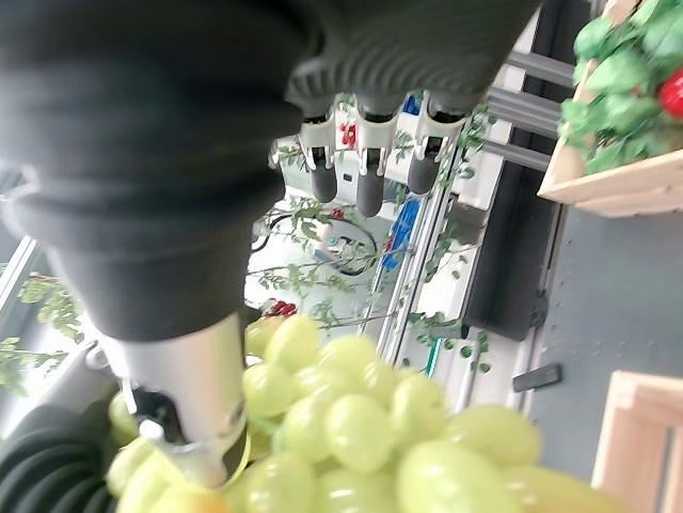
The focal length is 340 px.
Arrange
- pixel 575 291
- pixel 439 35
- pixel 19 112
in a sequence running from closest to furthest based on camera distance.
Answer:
1. pixel 19 112
2. pixel 439 35
3. pixel 575 291

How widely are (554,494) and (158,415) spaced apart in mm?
105

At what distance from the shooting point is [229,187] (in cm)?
6.1

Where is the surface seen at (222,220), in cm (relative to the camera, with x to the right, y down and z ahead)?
(-1.9, -1.0, 6.2)

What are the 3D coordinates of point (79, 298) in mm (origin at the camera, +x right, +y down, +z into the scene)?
(-47, 5, 64)

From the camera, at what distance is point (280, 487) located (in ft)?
0.337

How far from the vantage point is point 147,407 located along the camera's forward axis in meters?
0.071

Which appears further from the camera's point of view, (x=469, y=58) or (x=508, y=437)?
(x=508, y=437)

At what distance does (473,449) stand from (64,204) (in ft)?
0.387

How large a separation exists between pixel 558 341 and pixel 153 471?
0.725m

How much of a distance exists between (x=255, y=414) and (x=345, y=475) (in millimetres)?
38

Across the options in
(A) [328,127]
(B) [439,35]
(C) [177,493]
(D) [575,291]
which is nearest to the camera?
(B) [439,35]

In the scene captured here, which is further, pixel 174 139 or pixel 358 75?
pixel 358 75

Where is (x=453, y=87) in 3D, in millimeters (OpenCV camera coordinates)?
(35, -51, 93)

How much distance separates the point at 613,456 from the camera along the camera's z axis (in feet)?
1.059

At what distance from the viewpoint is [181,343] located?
0.067m

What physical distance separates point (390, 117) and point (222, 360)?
0.435 feet

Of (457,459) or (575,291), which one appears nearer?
(457,459)

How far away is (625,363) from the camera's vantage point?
1.571 feet

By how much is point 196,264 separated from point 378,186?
0.493ft

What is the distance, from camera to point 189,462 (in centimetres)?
7.7

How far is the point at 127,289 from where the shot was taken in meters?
0.060

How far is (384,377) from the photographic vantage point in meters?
0.123
